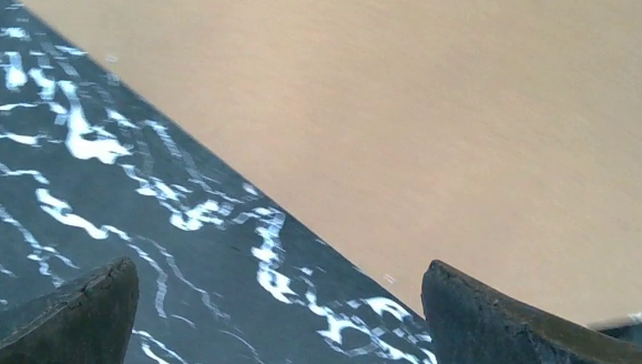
**distance from camera to point <71, 86>? Answer in cm.**
29.0cm

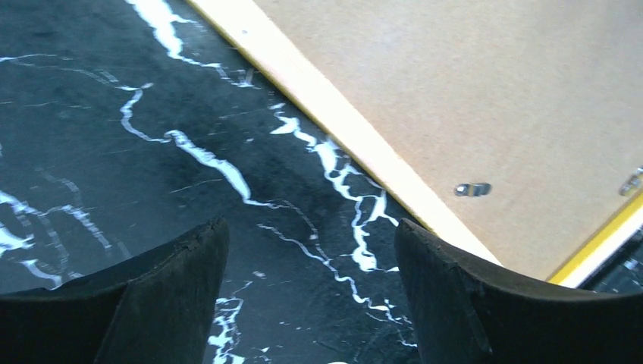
**distance from camera to point <438, 240>? Answer in cm.**
11.4cm

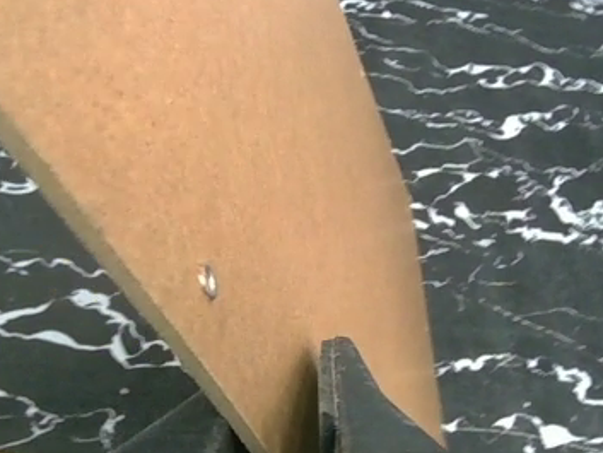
**distance from camera to point <523, 387>? Answer in cm.**
42.5cm

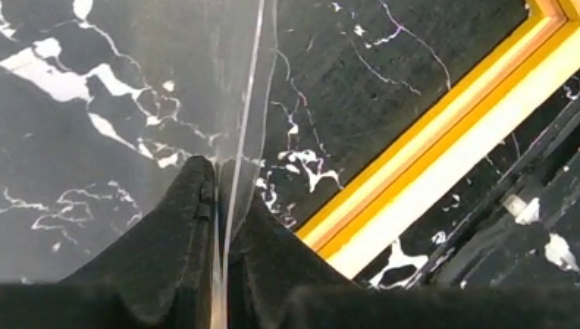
**distance from camera to point <359, 247>? Answer in cm.**
25.4cm

